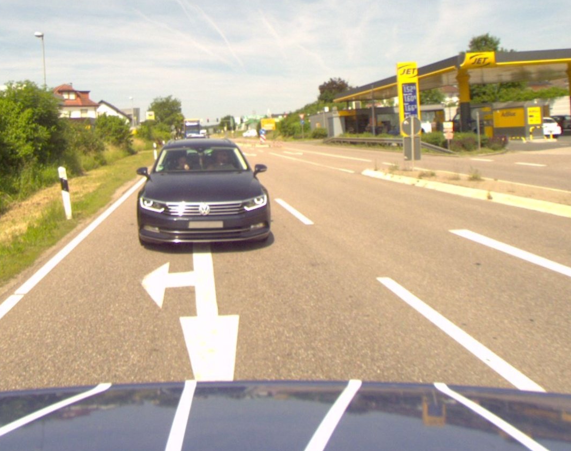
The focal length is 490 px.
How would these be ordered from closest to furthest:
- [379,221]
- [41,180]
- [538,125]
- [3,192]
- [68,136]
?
[379,221]
[3,192]
[41,180]
[68,136]
[538,125]

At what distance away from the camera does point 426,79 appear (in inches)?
1587

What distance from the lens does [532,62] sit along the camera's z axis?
3445 cm

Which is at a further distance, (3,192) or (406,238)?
(3,192)

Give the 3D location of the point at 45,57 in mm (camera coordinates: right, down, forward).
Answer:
(-16305, -11204, 29411)

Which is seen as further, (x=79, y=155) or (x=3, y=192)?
(x=79, y=155)

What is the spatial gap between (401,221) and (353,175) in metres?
8.48

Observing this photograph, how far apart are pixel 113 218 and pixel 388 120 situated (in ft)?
181

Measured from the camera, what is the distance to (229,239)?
6.25m

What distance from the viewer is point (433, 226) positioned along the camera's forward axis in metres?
8.74

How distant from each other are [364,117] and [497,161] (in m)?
45.7

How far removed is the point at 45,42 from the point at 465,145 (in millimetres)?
26815

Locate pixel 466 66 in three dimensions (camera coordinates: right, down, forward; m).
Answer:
(11.59, -10.66, 33.64)

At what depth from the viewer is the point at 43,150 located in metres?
16.9

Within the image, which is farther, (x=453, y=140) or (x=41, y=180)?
(x=453, y=140)

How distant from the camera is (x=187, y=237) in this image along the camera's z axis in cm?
629

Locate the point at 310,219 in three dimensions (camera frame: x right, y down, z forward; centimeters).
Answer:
(38, -14, 949)

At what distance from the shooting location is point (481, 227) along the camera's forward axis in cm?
861

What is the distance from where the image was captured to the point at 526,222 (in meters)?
8.89

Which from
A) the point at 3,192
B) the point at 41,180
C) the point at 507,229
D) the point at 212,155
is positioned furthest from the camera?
the point at 41,180

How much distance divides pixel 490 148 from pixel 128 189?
21223mm

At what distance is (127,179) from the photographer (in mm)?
17442

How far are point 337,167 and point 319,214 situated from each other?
11.8 m
